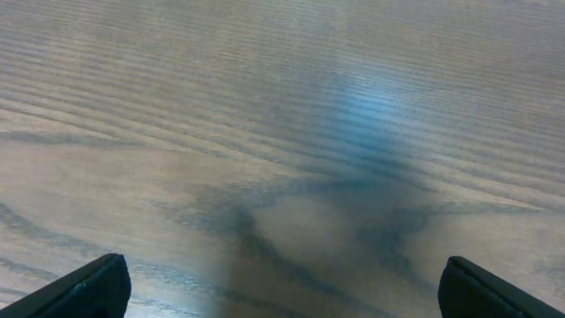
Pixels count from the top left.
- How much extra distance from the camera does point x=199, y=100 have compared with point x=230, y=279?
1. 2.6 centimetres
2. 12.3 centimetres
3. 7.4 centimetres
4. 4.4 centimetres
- 4
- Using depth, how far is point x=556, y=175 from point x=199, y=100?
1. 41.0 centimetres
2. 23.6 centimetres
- 2
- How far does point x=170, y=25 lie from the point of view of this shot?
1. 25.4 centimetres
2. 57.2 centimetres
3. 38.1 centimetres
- 1
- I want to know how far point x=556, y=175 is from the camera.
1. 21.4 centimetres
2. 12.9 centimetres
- 1
